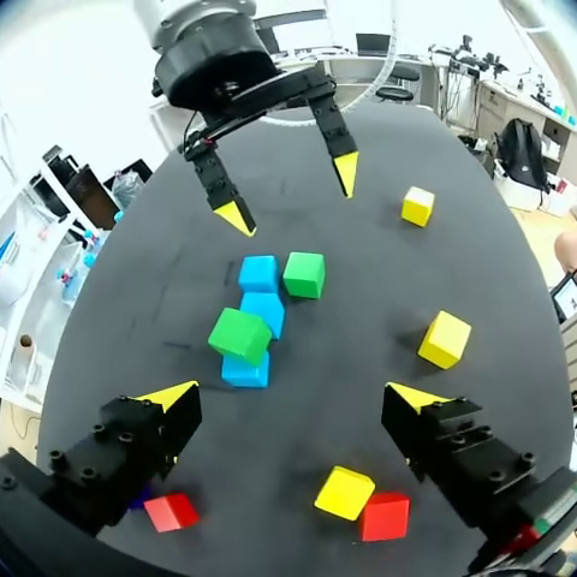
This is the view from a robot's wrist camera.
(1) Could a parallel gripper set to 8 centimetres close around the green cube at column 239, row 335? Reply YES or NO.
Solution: YES
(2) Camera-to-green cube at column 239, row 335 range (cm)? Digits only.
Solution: 16.4
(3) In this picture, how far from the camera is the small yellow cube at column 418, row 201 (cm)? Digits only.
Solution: 23.6
